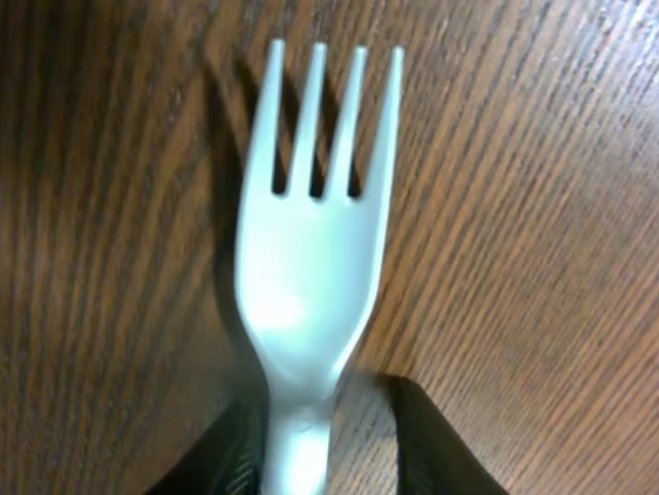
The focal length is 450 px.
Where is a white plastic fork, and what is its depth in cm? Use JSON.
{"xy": [310, 239], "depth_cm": 7.4}
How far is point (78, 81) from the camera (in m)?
0.069
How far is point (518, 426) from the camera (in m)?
0.099
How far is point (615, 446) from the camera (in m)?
0.101
